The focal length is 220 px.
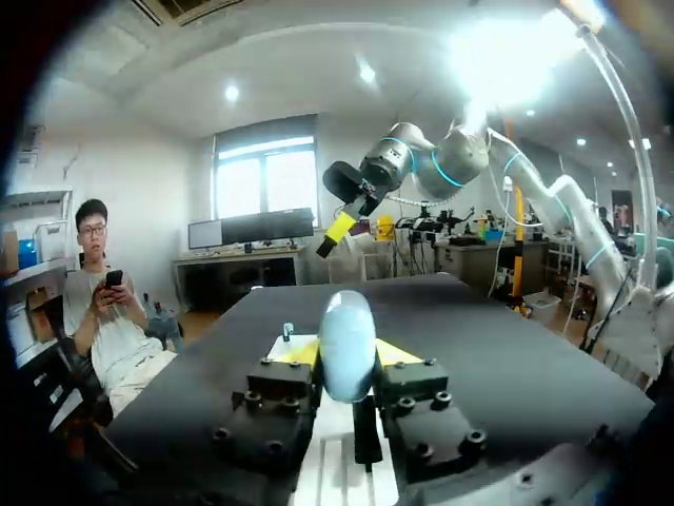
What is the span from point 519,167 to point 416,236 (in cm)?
173.3

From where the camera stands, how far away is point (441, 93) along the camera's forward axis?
206.2 cm

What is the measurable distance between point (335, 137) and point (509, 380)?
2990 millimetres

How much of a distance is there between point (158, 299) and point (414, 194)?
10.992ft

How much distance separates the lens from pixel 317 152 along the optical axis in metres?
2.638

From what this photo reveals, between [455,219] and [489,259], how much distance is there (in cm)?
50.9

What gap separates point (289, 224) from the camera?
2.394 metres

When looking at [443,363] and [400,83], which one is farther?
[400,83]

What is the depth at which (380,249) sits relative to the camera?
2.449m

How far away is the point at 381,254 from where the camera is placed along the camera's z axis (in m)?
2.452

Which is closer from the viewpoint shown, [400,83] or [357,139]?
[400,83]

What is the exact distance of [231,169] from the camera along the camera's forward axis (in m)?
2.687

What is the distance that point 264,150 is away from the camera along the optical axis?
2.640 m

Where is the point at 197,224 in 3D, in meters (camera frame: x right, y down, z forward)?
(-1.895, -0.428, 2.329)

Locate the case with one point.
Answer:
(348, 332)

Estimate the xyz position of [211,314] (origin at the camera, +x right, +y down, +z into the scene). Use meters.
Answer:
(-1.608, 0.673, 2.212)

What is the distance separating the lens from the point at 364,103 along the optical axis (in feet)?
7.787

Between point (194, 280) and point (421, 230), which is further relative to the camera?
point (194, 280)
